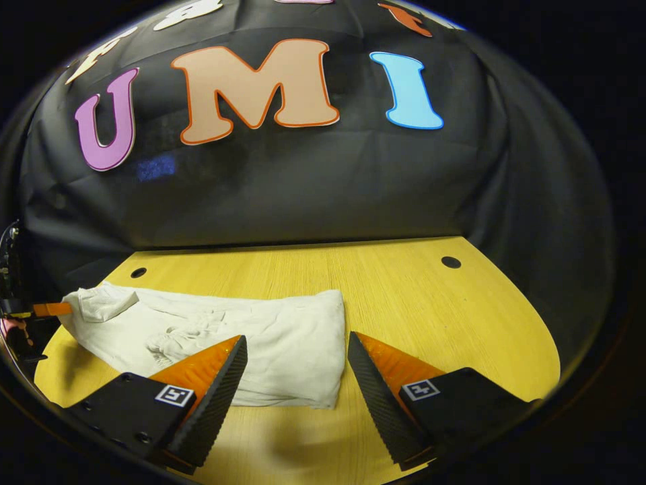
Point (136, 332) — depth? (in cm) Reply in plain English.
About 23.2cm.
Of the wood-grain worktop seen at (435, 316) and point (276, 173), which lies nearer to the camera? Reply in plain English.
Going with the wood-grain worktop seen at (435, 316).
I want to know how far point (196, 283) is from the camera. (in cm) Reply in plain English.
It's about 40.6cm away.
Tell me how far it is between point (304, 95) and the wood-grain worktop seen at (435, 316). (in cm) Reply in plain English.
It comes to 54.6cm.
